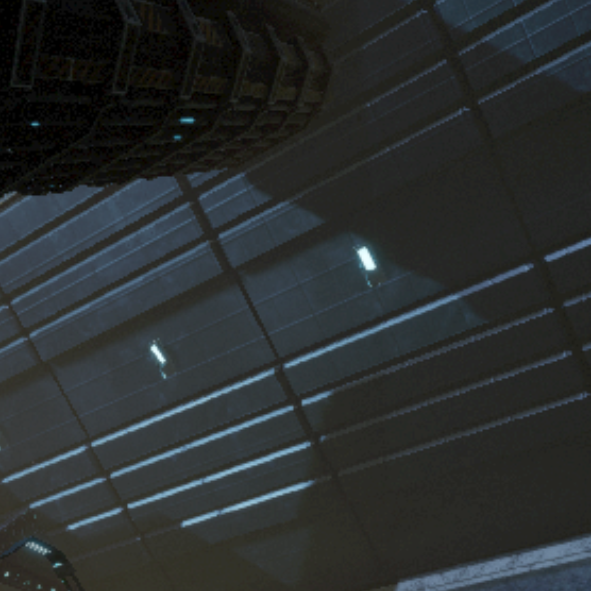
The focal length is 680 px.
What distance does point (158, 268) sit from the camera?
1574cm

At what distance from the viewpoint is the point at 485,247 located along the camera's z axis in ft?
43.8

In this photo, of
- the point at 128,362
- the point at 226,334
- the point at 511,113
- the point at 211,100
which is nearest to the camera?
the point at 211,100

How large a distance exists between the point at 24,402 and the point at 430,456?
35.6 feet

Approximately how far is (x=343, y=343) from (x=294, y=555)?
19.4 ft

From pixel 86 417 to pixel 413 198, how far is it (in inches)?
399

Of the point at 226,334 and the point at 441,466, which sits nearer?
the point at 441,466

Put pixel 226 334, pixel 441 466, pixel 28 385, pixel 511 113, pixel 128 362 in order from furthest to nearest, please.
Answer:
pixel 28 385 > pixel 128 362 > pixel 226 334 > pixel 441 466 > pixel 511 113

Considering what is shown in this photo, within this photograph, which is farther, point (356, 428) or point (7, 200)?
point (7, 200)

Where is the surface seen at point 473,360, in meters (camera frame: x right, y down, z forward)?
(3.67, 1.37, 13.71)

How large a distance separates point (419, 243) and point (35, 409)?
36.7 ft

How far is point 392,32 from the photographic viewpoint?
1287 cm

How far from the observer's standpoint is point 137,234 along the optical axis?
15.7m

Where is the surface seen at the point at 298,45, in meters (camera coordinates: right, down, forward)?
(0.09, -3.96, 11.33)

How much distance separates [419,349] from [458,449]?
2358mm

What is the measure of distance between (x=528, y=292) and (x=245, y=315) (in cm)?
616

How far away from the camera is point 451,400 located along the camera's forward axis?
14.1 meters

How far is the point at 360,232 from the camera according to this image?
1413 cm

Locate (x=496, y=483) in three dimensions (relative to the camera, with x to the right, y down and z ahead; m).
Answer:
(4.41, 4.14, 14.35)

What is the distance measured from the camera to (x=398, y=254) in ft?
45.8

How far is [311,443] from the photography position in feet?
50.8

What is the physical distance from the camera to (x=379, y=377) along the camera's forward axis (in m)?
14.5

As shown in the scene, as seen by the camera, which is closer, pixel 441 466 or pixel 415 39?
pixel 415 39
